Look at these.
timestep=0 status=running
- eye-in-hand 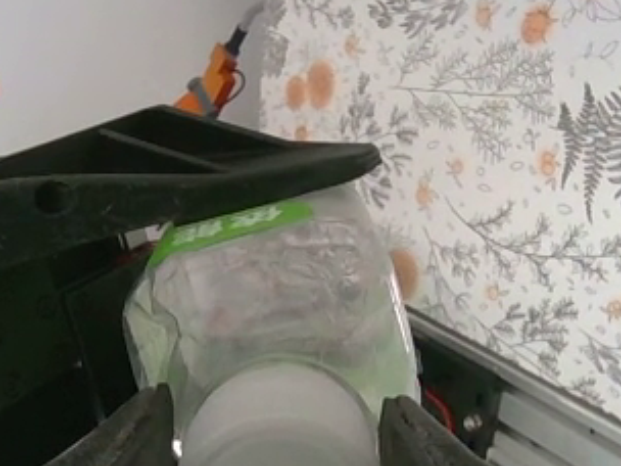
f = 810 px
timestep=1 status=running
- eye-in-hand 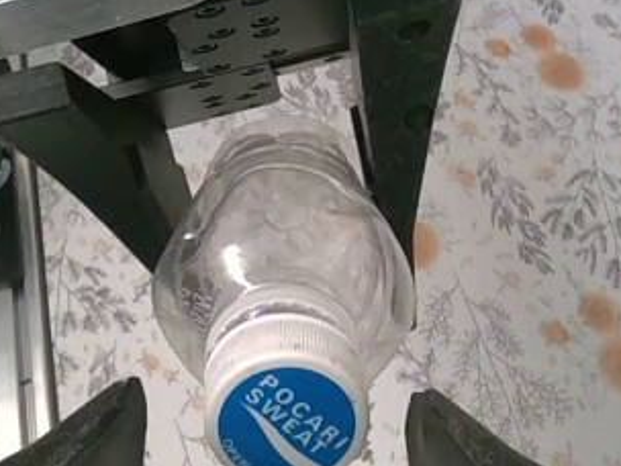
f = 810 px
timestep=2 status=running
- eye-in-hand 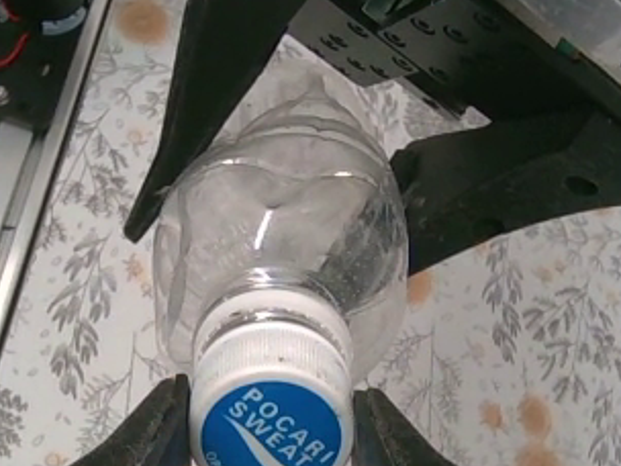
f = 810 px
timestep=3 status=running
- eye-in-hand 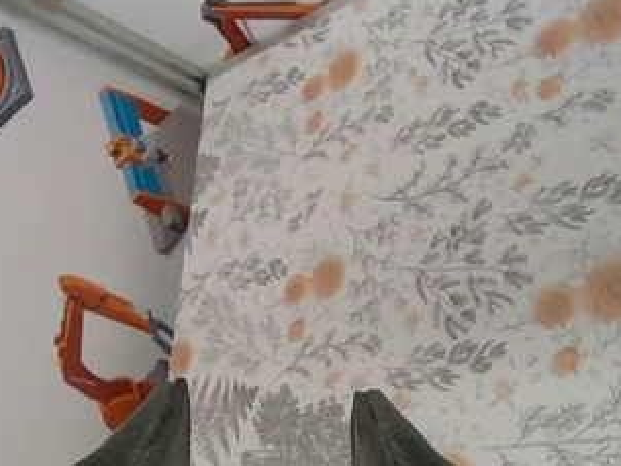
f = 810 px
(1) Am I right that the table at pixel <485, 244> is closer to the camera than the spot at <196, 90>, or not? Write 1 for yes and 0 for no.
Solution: 1
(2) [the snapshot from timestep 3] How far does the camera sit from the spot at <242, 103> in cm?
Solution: Looks like 88.3 centimeters.
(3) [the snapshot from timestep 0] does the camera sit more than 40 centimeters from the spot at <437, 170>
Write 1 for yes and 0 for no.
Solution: 1
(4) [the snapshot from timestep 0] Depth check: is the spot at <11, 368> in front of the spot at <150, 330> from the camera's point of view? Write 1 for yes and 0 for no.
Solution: 0
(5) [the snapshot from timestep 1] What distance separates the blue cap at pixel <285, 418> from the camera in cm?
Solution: That's 13.7 centimeters.
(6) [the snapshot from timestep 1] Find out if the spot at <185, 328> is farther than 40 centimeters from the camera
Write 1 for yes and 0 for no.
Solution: 0
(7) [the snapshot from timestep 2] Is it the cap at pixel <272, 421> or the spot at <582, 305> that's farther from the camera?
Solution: My answer is the spot at <582, 305>.
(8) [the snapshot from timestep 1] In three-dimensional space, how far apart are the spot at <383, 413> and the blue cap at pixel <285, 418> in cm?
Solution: Best guess: 39.0 centimeters.
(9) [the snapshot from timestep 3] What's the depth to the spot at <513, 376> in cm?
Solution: 53.4 centimeters, roughly.
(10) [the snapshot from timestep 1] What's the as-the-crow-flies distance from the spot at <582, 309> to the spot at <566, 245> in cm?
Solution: About 5.2 centimeters.
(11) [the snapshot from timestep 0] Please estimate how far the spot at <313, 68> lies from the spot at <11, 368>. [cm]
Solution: approx 53.0 centimeters
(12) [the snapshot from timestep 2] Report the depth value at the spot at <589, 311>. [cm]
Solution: It's roughly 65.7 centimeters from the lens.
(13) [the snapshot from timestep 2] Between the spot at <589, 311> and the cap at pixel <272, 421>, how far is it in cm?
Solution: Approximately 57.2 centimeters.
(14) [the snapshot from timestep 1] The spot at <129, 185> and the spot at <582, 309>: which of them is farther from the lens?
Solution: My answer is the spot at <582, 309>.
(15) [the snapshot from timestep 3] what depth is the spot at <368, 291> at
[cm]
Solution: Somewhere near 65.7 centimeters.
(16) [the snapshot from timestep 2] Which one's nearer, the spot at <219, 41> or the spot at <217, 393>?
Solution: The spot at <217, 393> is closer to the camera.
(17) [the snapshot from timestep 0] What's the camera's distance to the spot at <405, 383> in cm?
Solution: I'd say 18.6 centimeters.
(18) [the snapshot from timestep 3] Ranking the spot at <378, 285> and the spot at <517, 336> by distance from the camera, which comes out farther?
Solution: The spot at <378, 285> is the farther one.
